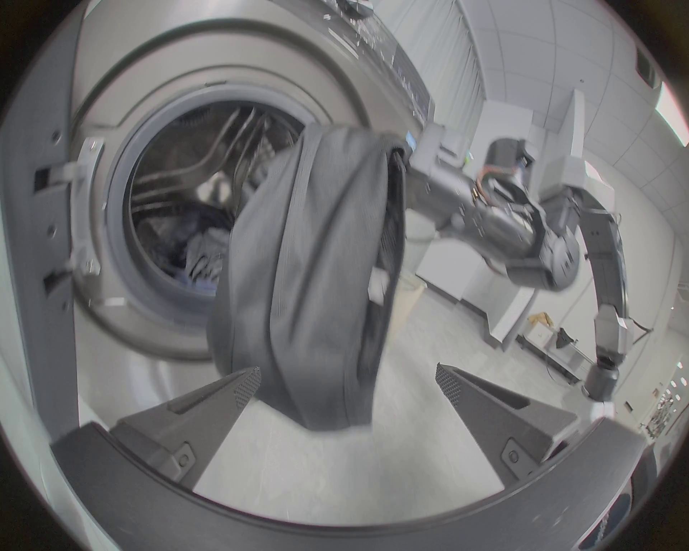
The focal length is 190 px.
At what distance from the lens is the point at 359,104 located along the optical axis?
0.206 meters

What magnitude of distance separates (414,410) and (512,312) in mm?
1491

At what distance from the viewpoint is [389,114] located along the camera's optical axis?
0.793ft

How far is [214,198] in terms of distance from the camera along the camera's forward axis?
0.374 meters

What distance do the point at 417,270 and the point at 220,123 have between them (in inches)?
101.55

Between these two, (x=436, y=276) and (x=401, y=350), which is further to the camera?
(x=436, y=276)

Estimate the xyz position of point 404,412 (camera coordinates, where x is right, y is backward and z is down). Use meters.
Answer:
(0.218, -0.540, 0.482)

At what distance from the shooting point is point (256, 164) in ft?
1.317

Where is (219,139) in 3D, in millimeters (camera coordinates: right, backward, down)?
(-278, -312, -307)

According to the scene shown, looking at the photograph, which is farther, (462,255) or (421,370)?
(462,255)

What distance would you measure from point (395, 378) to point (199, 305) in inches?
28.83

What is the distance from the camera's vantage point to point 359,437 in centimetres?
41.9

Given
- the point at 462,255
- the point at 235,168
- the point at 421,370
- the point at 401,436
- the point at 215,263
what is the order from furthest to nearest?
the point at 462,255, the point at 421,370, the point at 401,436, the point at 235,168, the point at 215,263

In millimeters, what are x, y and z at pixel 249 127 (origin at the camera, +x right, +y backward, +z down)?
(-220, -339, -350)

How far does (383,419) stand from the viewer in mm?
495

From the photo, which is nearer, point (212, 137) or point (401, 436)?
point (212, 137)

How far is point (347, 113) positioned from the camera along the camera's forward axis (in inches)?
8.18

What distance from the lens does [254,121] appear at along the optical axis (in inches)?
13.43

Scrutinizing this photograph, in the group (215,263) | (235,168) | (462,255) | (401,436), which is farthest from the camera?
(462,255)

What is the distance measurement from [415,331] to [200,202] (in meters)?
1.233

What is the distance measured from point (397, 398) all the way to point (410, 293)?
1.418ft

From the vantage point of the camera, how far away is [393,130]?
0.267 m

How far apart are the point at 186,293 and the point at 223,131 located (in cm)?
36.4
